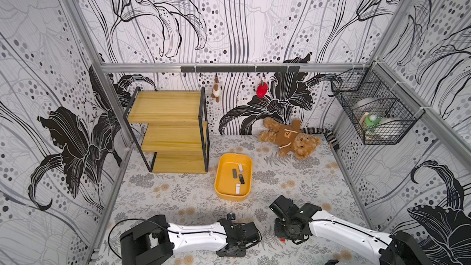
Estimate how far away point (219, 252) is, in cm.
58.4
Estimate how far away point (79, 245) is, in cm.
84.7
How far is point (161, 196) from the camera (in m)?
0.997
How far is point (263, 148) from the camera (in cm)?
118.6
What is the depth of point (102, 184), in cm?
100.0
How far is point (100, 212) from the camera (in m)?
0.987
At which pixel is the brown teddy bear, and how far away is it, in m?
(289, 137), 1.117 m
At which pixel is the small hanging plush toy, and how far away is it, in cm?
(216, 90), 95.7 cm
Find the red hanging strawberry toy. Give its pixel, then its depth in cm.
(261, 89), 96.1 cm
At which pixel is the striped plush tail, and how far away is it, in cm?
(330, 136), 123.1 cm
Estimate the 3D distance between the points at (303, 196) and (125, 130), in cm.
100.7
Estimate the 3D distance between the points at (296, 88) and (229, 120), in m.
0.385
